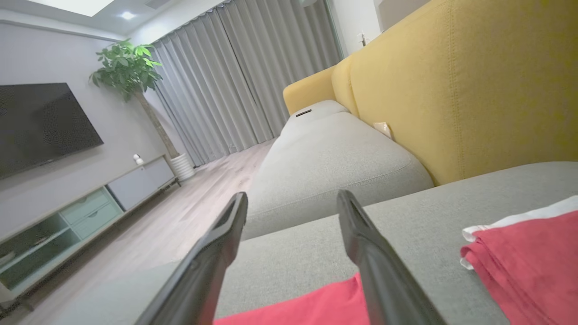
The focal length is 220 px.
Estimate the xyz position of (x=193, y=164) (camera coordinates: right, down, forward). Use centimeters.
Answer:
(-180.0, -29.8, 416.9)

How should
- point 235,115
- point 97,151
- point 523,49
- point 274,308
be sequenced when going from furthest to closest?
point 235,115, point 97,151, point 523,49, point 274,308

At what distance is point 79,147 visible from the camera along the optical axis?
7.229 ft

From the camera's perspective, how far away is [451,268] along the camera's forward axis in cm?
22.5

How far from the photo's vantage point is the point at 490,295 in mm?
188

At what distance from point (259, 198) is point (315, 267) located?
41.1 centimetres

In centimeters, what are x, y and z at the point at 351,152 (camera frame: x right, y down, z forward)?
(19.8, -8.8, 70.9)

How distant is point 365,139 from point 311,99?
83.39 inches

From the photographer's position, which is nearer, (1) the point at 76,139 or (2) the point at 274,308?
(2) the point at 274,308

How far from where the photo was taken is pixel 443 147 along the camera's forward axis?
0.505 m

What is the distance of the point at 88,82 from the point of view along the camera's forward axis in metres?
2.571

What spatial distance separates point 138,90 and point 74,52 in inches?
29.52

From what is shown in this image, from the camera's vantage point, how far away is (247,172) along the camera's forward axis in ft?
8.022

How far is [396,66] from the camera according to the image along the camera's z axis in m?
0.620

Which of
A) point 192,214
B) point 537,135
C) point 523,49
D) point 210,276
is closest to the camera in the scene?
point 210,276

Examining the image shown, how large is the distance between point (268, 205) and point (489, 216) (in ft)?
1.578

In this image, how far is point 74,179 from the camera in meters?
2.157

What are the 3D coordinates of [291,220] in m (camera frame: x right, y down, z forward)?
(0.006, 0.108, 0.605)

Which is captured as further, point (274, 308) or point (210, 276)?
point (274, 308)

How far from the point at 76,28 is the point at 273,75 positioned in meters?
2.553

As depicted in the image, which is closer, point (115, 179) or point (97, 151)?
point (115, 179)

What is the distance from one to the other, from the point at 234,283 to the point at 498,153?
568 millimetres

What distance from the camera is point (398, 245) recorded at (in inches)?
10.97
